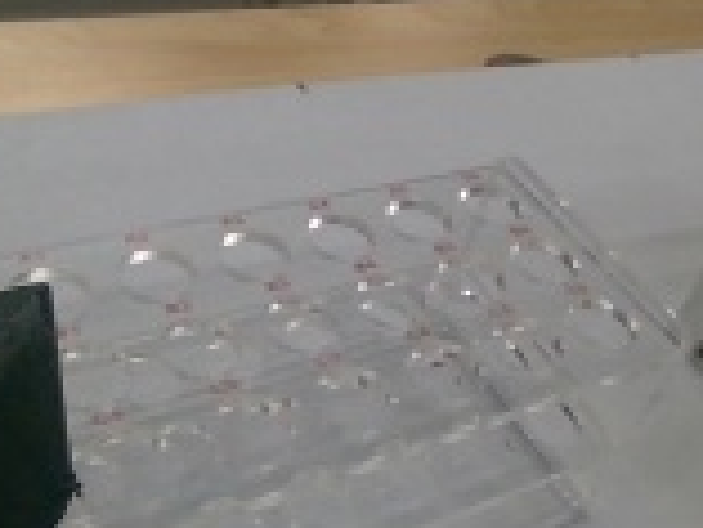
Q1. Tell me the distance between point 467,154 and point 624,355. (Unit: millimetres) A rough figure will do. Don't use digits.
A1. One hundred ninety-five millimetres

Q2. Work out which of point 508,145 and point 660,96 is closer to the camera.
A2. Point 508,145

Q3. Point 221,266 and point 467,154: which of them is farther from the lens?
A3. Point 467,154

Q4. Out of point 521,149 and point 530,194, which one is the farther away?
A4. Point 521,149

